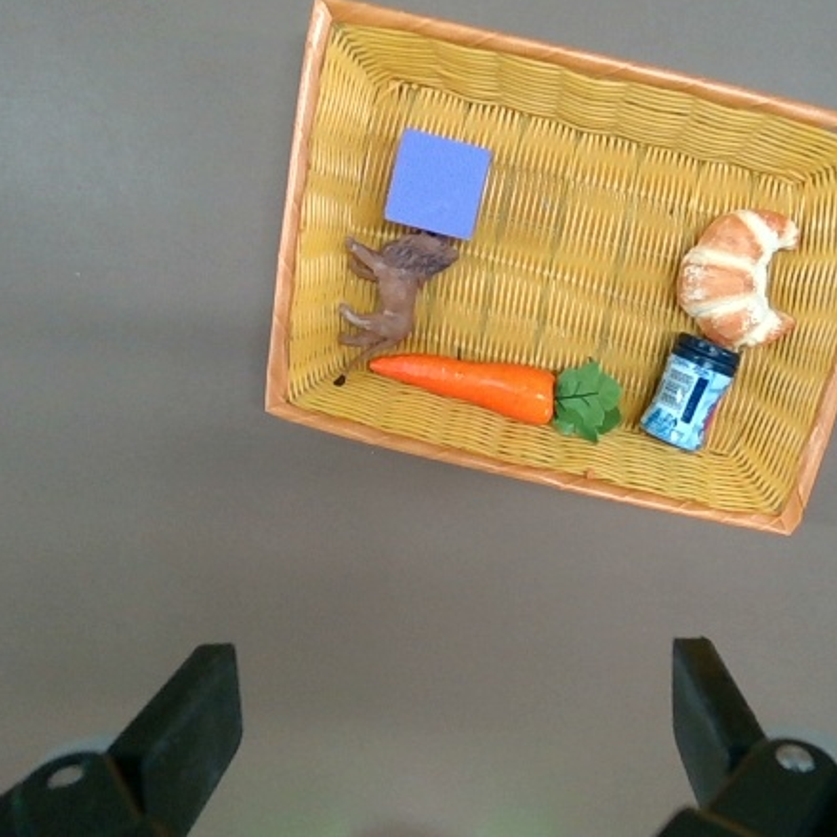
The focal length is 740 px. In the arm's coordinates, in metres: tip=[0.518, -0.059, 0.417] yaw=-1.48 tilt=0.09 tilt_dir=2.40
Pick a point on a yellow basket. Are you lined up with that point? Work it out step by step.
Yellow basket: pixel (315, 206)
Spot straight below the gripper: (521, 371)
Gap right in the picture ≈ -0.140 m
Gap up in the picture ≈ 0.119 m
Picture right, in the arm's axes = (cos(yaw), sin(yaw)) = (cos(-1.48), sin(-1.48)) = (0.091, -0.996)
Picture up, in the arm's axes = (-sin(yaw), cos(yaw)) = (0.996, 0.091)
Move = gap right × picture right + gap up × picture up = -0.140 × (0.091, -0.996) + 0.119 × (0.996, 0.091) = (0.106, 0.150) m
Goal = tip + move = (0.518, -0.059) + (0.106, 0.150) = (0.624, 0.091) m
Length of the move = √(0.106² + 0.150²) = 0.184 m
Lined up (within 0.02 m)? 0.184 ≥ 0.02, so no
